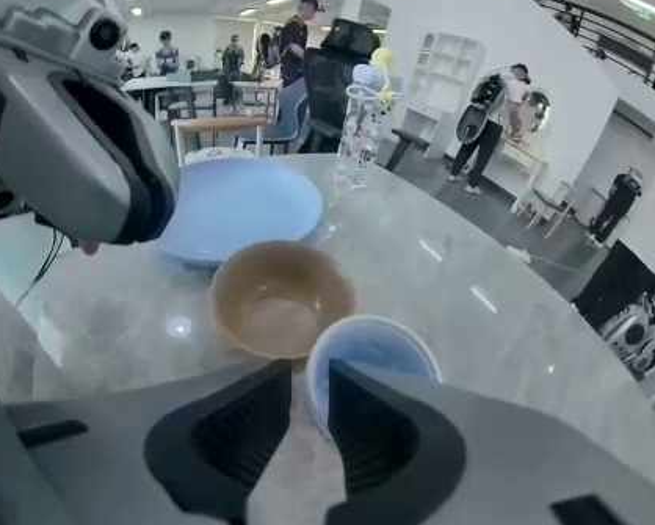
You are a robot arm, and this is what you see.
I'd like the distance from the camera to pixel (455, 173). A rough figure will do. Say it as you would aloud.
two hundred ninety-three centimetres
I'd like the distance from the camera to pixel (472, 54). A rough figure will do. Say it as you would aloud.
two hundred forty-two centimetres
I'd like the distance from the camera to pixel (182, 242). A rough figure will do. Say it as you would aloud.
twenty-five centimetres
I'd like the distance from the camera to pixel (282, 163). A rough figure will do. Say it as you would aloud.
forty-seven centimetres
